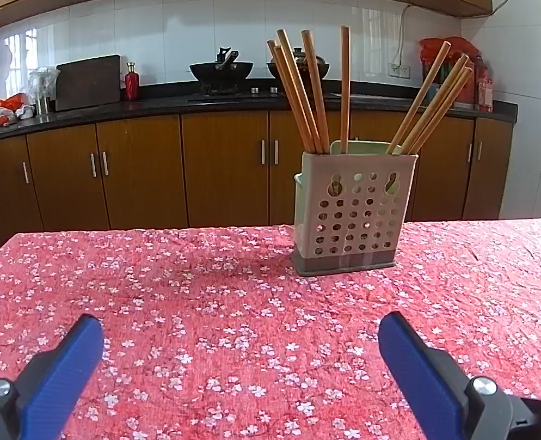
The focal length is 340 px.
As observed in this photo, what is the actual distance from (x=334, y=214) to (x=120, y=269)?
0.858ft

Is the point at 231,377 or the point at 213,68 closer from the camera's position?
the point at 231,377

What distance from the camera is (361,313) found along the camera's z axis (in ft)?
1.039

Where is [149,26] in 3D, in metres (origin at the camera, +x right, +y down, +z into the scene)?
(-0.676, -1.124, 1.612)

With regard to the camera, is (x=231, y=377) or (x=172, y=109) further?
(x=172, y=109)

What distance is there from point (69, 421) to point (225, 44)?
6.360ft

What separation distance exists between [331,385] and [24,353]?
27.3cm

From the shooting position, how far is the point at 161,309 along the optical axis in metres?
0.315

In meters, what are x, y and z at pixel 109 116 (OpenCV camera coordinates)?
(-0.682, -0.449, 1.264)

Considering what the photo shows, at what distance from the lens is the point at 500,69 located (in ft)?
5.311

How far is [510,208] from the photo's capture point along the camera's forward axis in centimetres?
172.7

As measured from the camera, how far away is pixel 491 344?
0.851 ft

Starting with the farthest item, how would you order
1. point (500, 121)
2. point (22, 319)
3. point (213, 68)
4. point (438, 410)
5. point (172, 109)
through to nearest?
point (500, 121), point (213, 68), point (172, 109), point (22, 319), point (438, 410)

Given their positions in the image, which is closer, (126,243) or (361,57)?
(126,243)

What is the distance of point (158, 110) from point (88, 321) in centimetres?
136.1

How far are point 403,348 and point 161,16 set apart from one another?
204.4 centimetres

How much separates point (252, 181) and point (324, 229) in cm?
115.3

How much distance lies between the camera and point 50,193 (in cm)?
132.9

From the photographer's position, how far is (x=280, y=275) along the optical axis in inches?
15.07

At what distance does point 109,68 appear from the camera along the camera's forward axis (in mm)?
1611

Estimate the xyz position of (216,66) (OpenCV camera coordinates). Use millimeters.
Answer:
(-237, -704, 1407)

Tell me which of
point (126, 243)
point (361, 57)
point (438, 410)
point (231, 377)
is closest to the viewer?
point (438, 410)

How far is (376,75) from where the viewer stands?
193.9cm
